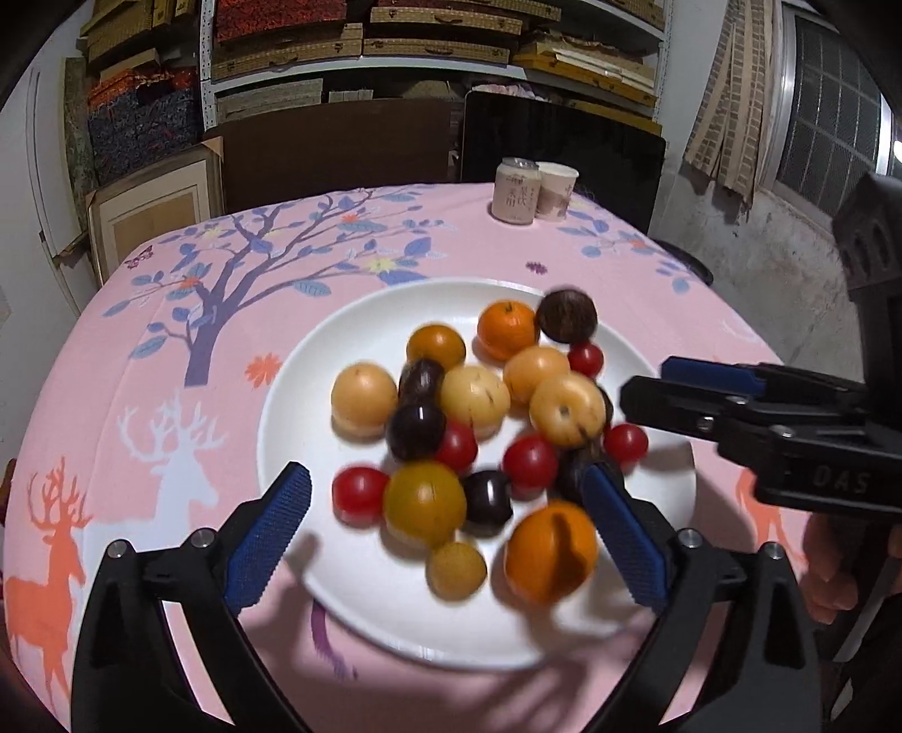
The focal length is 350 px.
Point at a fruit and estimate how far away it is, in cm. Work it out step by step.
Location: (478, 425)
Edges: (447, 374), (503, 420)
Apparent size = √((503 - 447)² + (420 - 374)²) = 72 px
Actual size ≈ 4.1 cm
Distance = focal length × actual size / apparent size = 350 × 4.1 / 72 = 19.9 cm
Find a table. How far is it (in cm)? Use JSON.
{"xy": [169, 349], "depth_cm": 23.9}
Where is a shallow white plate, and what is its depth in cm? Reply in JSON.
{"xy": [315, 394], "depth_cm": 20.3}
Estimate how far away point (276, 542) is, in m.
0.08
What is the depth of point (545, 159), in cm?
111.4
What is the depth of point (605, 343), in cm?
24.6
